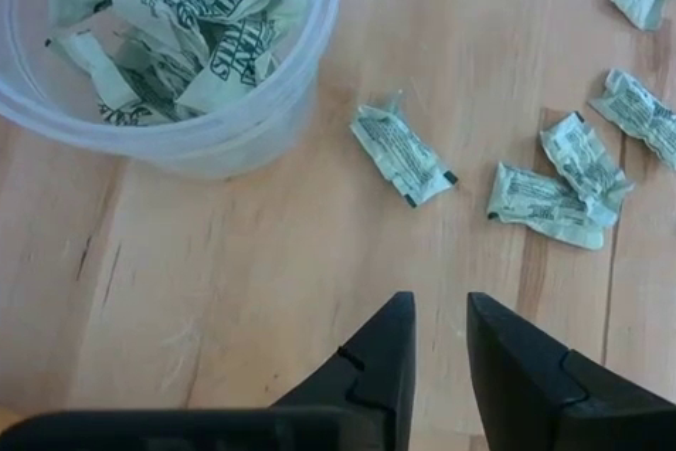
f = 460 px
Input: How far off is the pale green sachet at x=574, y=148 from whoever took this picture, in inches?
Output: The depth is 8.6 inches.
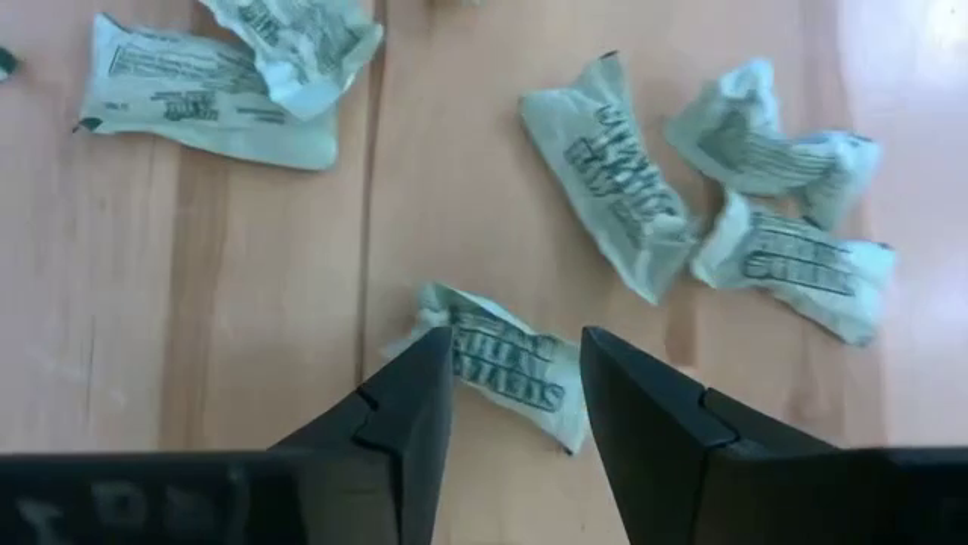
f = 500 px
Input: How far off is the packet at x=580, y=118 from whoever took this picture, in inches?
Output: The depth is 4.8 inches.
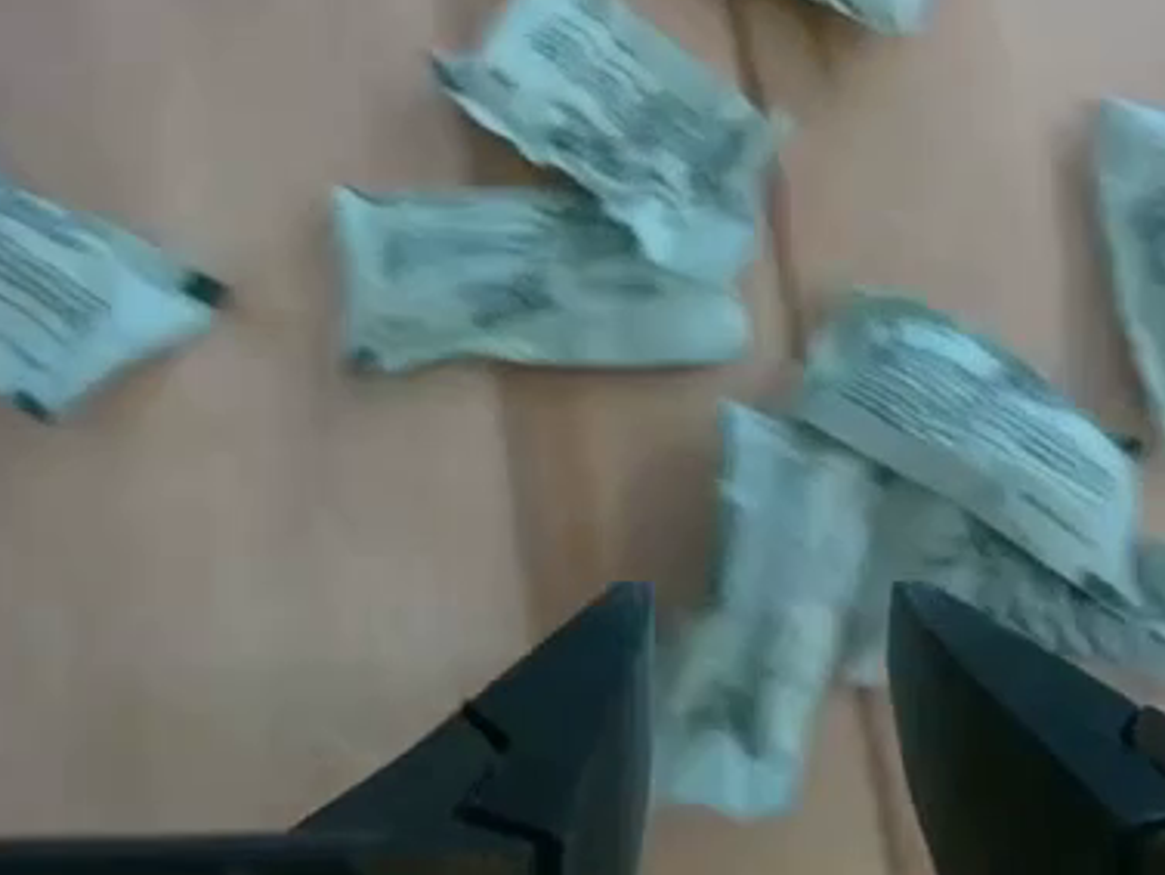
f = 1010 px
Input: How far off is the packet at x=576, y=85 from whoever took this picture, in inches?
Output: The depth is 5.8 inches.
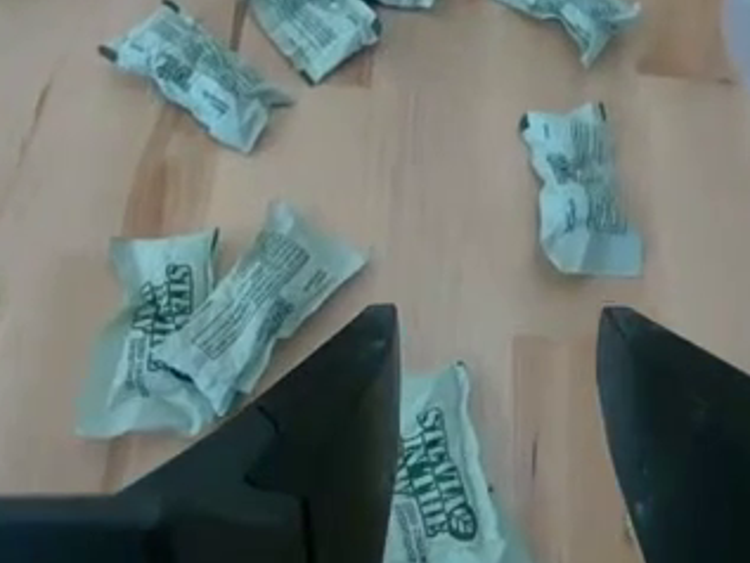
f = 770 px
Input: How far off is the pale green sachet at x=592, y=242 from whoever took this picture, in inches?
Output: The depth is 8.6 inches.
